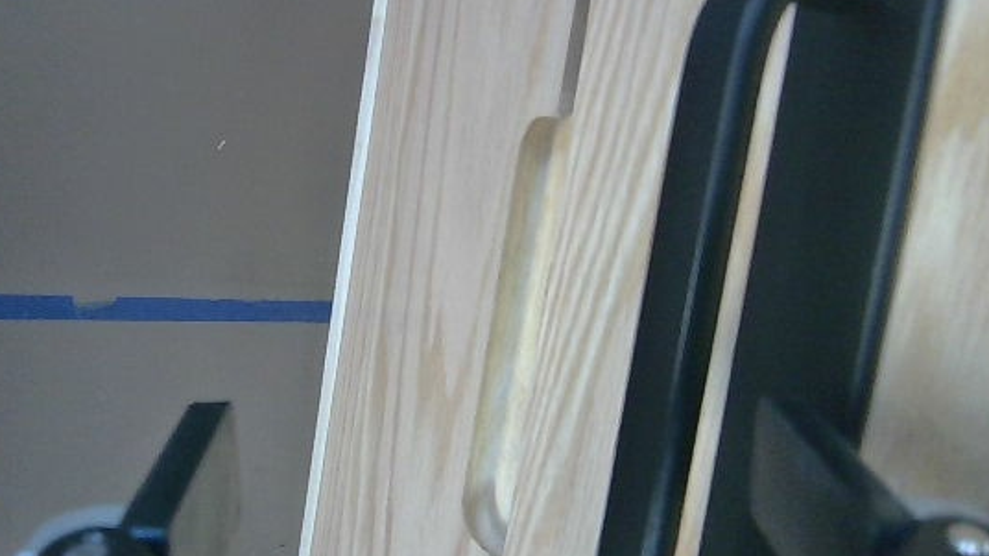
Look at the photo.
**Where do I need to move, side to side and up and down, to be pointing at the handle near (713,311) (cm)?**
3.3 cm right, 2.8 cm up

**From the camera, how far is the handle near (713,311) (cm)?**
approximately 13.5 cm

